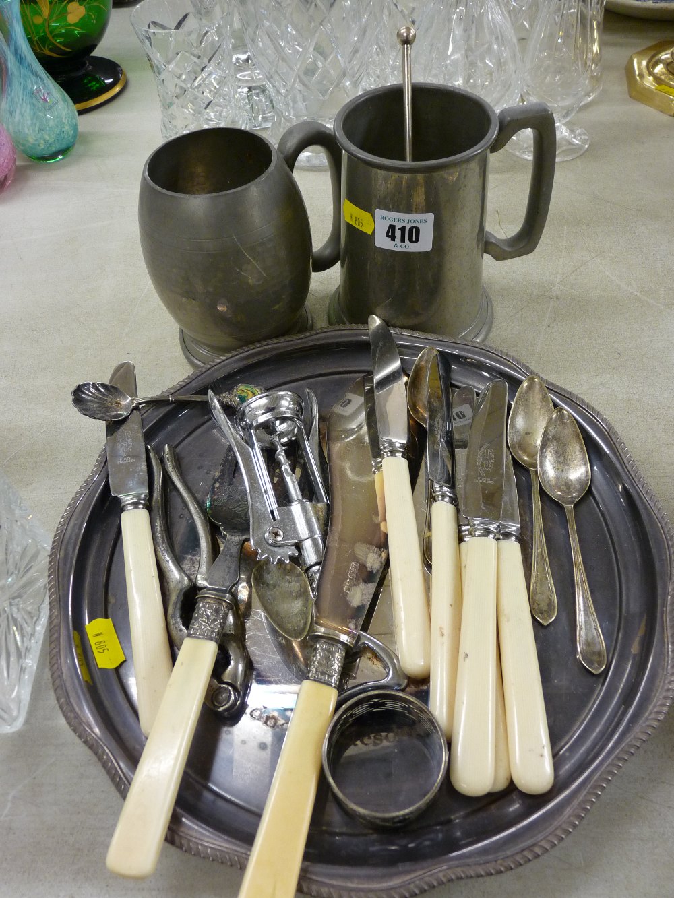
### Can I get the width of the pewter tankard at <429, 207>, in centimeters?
Probably around 12.4 cm.

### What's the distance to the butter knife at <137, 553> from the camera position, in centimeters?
42.3 cm.

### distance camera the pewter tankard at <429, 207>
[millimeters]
474 mm from the camera.

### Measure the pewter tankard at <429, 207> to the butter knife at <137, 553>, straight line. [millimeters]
Straight line: 213 mm.

